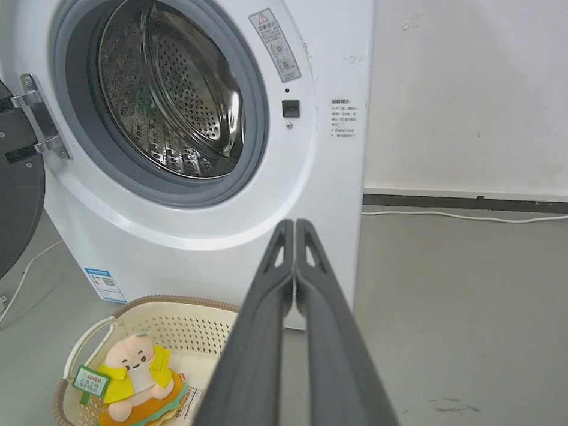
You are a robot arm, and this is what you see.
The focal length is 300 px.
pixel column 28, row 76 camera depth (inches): 17.0
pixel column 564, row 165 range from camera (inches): 31.8
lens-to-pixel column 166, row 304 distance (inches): 22.2
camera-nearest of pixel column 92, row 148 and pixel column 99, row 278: pixel column 92, row 148
